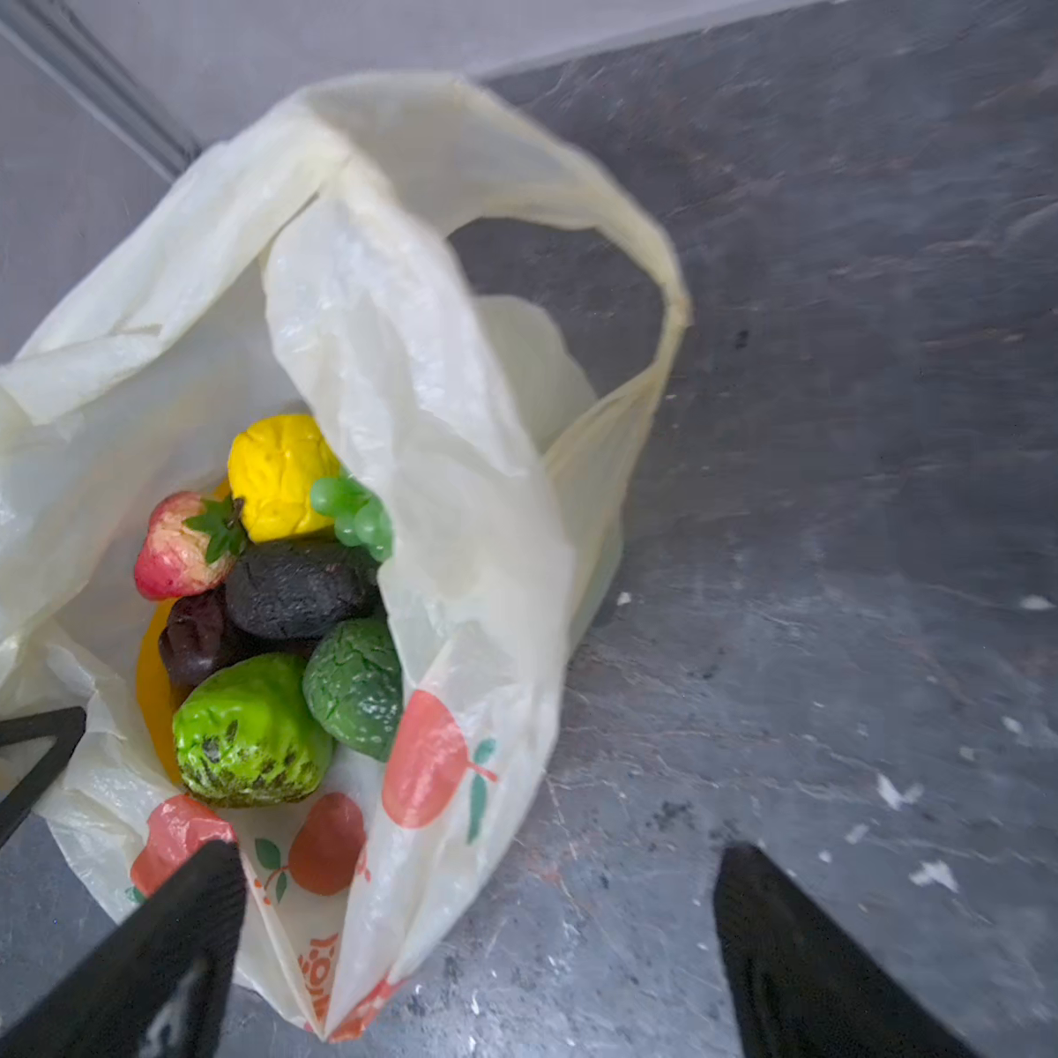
Which way sideways should the strawberry at pixel (179, 549) move so that it sits halfway across the photo horizontally?
Answer: right
Does the strawberry at pixel (179, 549) measure narrower than 4.1 inches? (yes/no)
Answer: yes
vertically in the picture, does the yellow knobbly fruit at pixel (280, 477) go down or up to reach the green bumpy ball?
Answer: down
What 3D move in camera directions (left/right, up/down, forward/back) takes the strawberry at pixel (179, 549) to the position of the yellow knobbly fruit at pixel (280, 477)?
Answer: right by 2.2 inches; up by 1.3 inches; back by 0.4 inches
